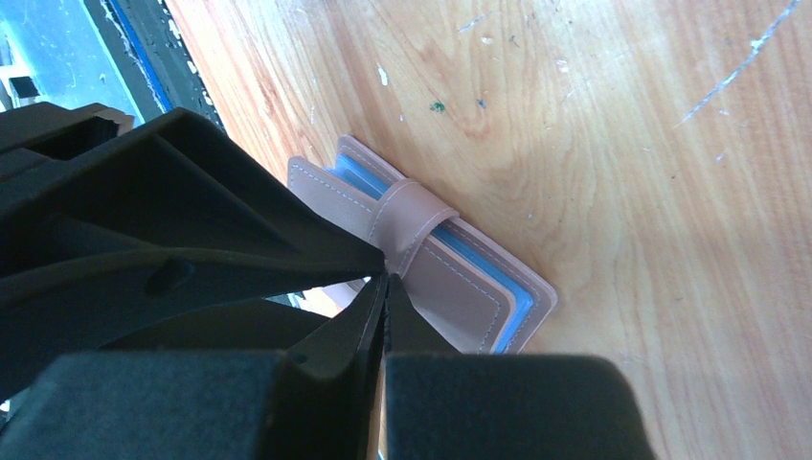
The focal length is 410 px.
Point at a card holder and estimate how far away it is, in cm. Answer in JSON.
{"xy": [481, 296], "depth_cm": 12.5}
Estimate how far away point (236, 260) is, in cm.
9.2
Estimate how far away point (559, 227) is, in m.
0.12
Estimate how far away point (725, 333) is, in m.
0.10
